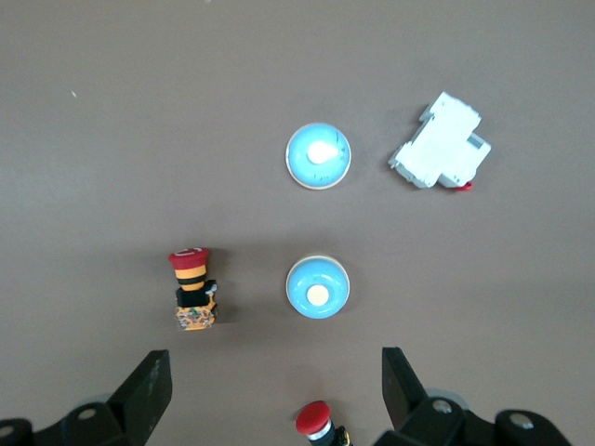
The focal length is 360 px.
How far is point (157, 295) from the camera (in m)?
0.38
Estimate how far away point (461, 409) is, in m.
0.10
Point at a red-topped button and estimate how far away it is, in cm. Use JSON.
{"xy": [312, 418], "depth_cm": 35.7}
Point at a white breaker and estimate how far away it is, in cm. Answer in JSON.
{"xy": [444, 153], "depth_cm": 32.4}
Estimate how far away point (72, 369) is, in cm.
38.6
